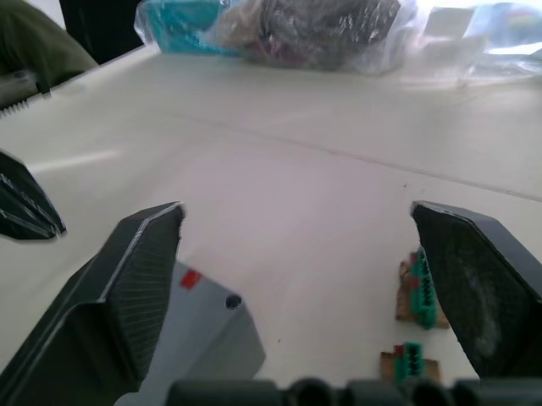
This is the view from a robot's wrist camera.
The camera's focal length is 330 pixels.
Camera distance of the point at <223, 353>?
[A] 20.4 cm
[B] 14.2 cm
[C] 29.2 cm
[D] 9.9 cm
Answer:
[B]
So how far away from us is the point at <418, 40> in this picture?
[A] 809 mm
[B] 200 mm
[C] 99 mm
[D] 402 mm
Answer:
[D]
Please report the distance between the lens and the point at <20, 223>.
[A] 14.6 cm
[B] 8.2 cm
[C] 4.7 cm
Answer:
[A]
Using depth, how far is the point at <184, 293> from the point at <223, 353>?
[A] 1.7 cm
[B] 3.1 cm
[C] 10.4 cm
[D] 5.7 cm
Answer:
[B]
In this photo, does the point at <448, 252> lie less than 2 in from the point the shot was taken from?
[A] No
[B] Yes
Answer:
[A]
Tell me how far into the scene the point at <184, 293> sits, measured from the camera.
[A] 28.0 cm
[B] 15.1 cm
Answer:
[B]
